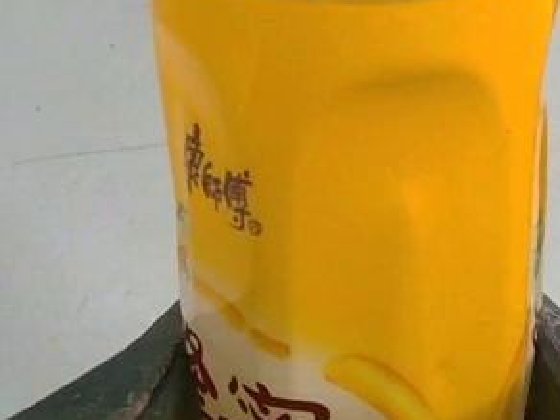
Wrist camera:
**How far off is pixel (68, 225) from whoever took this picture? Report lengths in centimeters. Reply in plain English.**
The depth is 36.2 cm.

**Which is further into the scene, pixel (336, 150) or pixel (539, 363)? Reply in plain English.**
Pixel (539, 363) is further.

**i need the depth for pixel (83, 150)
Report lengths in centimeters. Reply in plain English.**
Its depth is about 36.9 cm.

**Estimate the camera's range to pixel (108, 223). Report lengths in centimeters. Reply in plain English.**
About 35.6 cm from the camera.

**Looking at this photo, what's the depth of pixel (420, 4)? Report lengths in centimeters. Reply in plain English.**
Estimated at 7.3 cm.

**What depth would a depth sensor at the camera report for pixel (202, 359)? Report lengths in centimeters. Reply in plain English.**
Its depth is about 10.0 cm.

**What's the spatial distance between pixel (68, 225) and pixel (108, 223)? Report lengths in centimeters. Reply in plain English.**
It's about 1.9 cm.

